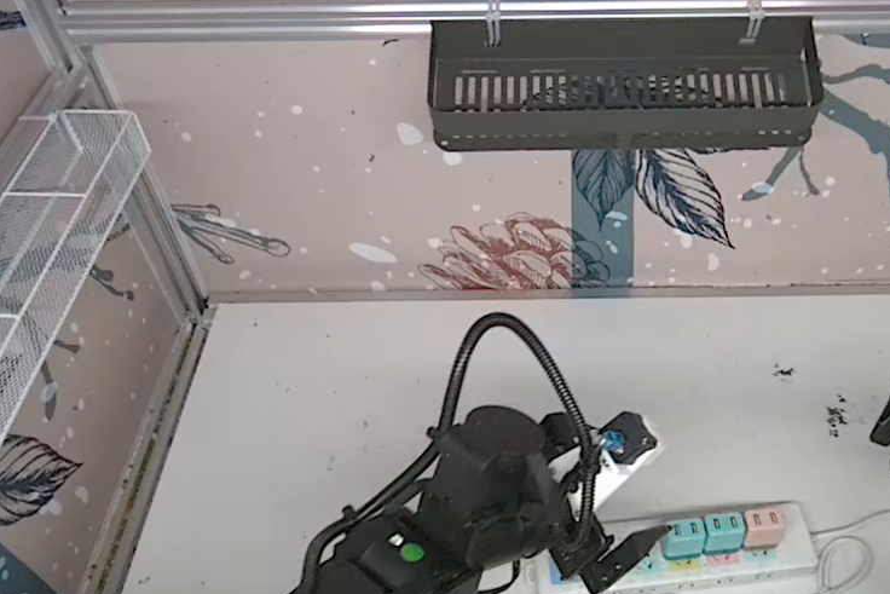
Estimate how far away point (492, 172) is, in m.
1.14
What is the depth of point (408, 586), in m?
0.56
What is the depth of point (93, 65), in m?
0.99
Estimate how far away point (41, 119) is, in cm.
91.2
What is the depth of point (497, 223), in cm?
119.4
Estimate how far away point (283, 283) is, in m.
1.26
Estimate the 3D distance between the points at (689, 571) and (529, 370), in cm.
40.2
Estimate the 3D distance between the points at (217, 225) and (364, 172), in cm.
22.7
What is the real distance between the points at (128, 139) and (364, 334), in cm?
39.5
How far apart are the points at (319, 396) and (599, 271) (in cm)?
42.3
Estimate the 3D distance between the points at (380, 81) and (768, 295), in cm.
60.6
